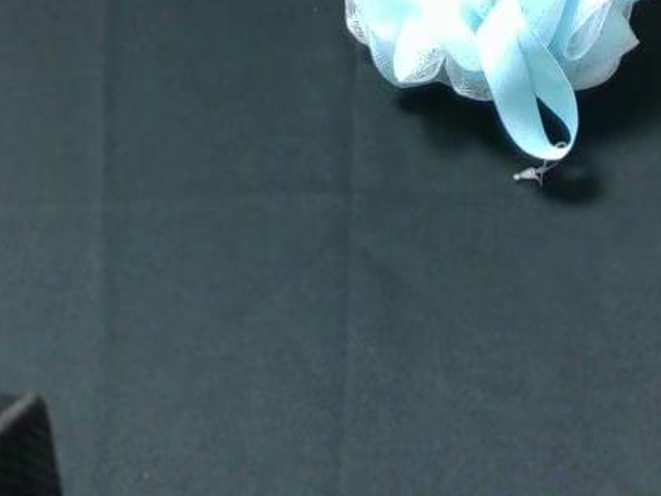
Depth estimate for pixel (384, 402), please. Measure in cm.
Approximately 36.4 cm.
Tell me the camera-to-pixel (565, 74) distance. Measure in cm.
Close to 40.0 cm.
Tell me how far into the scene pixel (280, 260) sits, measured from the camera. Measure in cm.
39.4 cm from the camera.
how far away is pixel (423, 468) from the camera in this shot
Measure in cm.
35.2 cm or so.
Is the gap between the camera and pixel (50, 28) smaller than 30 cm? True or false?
false
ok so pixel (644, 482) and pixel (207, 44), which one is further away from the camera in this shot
Pixel (207, 44), it's more distant.
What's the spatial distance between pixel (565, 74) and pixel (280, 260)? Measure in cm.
Roughly 14.2 cm.
